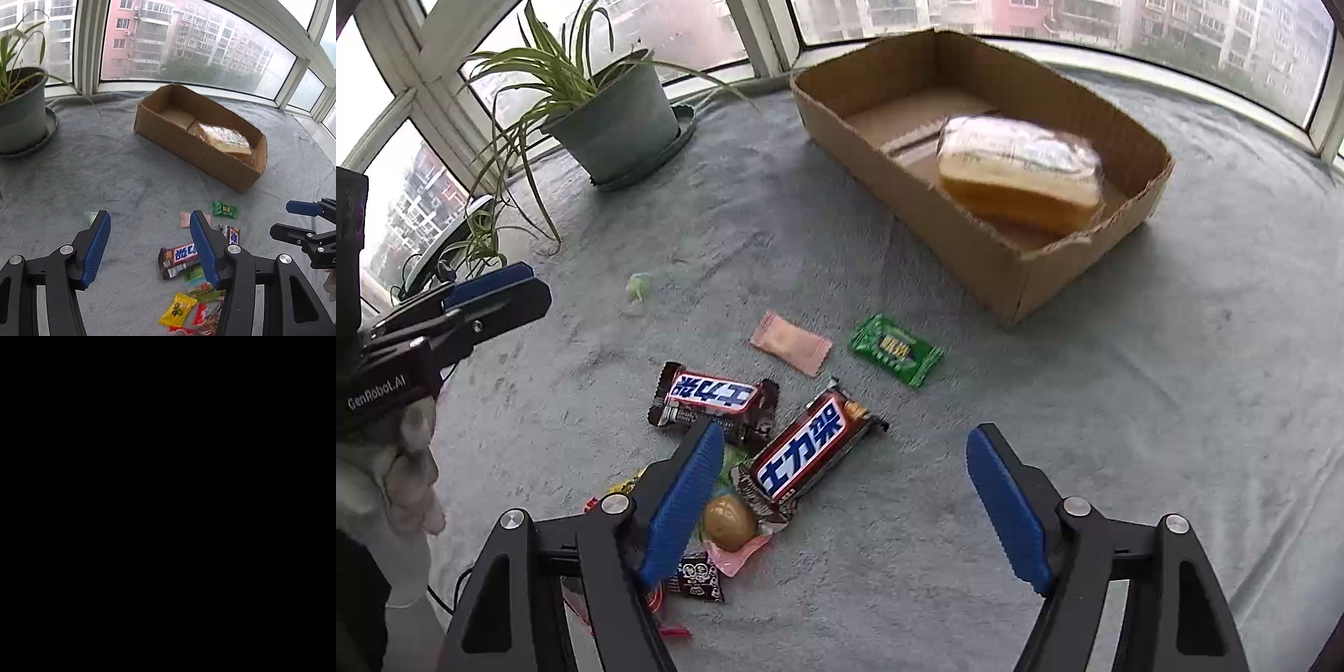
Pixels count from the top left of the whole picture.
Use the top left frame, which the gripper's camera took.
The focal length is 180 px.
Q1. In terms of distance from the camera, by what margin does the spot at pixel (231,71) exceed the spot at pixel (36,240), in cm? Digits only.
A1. 38.4

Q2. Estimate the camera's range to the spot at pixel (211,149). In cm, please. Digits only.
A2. 28.8

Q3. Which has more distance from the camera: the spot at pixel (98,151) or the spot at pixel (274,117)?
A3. spot at pixel (274,117)

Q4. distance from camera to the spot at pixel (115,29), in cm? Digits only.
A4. 32.1

